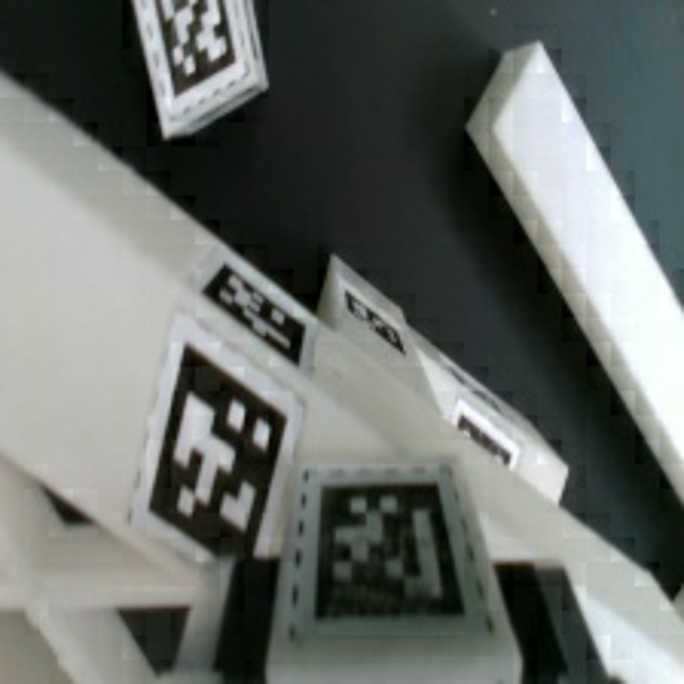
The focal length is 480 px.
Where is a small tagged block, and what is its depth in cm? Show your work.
Location: (206, 59)
Edge pixels: (150, 69), (258, 49)
Size in the image = √((258 − 150)² + (69 − 49)²) = 110 px
Physical size ≈ 3.2 cm
Depth = focal length × physical size ÷ size in the image = 480 × 3.2 ÷ 110 = 14.0 cm
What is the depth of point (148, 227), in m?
0.089
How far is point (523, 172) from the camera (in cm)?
15.3
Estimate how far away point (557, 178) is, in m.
0.154
